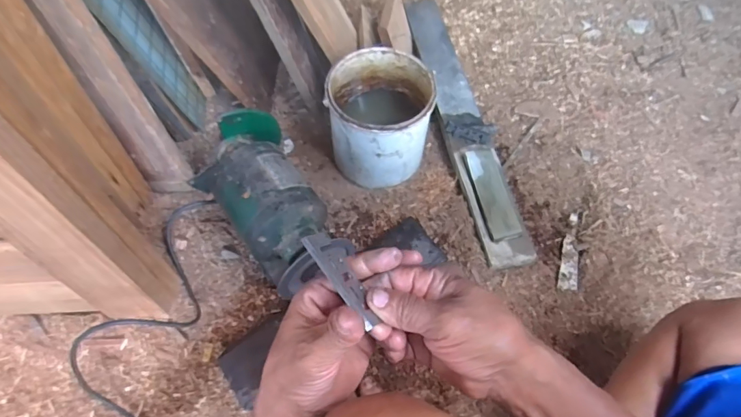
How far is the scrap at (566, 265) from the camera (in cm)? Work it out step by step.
Edges: (569, 233), (566, 290)
Actual size ≈ 9.6 cm
Apparent size = √((569 - 566)² + (290 - 233)²) = 57 px
Focal length ≈ 450 px
Distance = focal length · actual size / apparent size = 450 · 9.6 / 57 = 75.8 cm
